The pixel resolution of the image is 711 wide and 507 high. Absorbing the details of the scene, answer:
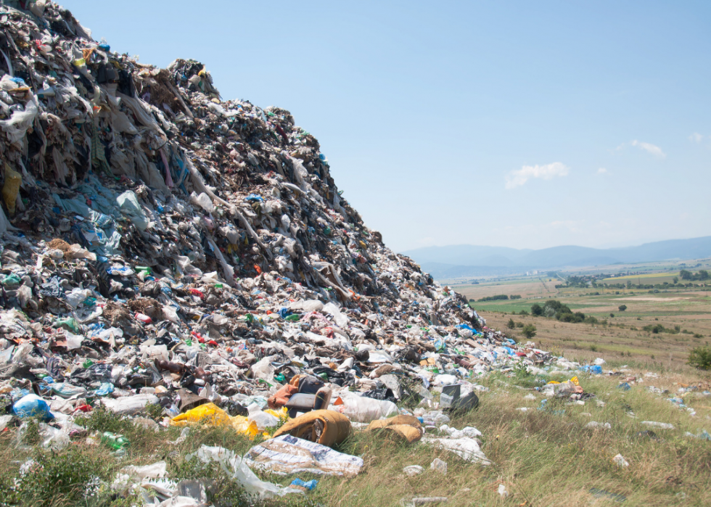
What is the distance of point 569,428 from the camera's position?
487 cm

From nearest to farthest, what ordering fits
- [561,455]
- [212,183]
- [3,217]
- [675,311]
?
[561,455]
[3,217]
[212,183]
[675,311]

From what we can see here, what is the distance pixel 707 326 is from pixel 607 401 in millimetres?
46605

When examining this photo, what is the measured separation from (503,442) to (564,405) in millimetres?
2601

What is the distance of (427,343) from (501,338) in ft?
23.0

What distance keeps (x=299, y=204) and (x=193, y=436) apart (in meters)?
11.5

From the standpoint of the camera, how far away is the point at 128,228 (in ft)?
27.2

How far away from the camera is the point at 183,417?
13.8ft

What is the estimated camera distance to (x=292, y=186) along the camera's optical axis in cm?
1504

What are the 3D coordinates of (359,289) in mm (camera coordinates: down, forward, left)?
(1214, 14078, -134)

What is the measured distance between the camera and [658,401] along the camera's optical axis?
23.3ft

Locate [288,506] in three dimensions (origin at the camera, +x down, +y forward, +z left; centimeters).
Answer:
(158, 262, 42)

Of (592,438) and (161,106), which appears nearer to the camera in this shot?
(592,438)

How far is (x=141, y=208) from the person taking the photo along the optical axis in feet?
29.2

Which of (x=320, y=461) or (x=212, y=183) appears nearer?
(x=320, y=461)

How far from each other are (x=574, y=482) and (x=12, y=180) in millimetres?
8649

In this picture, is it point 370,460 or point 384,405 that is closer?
point 370,460

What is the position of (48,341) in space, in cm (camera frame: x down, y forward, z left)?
(109, 518, 377)

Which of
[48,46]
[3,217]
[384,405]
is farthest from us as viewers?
[48,46]

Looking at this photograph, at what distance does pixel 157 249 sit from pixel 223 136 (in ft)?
25.1

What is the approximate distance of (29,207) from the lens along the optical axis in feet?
23.2

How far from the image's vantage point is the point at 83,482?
2557 millimetres

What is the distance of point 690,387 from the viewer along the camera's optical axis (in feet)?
31.4
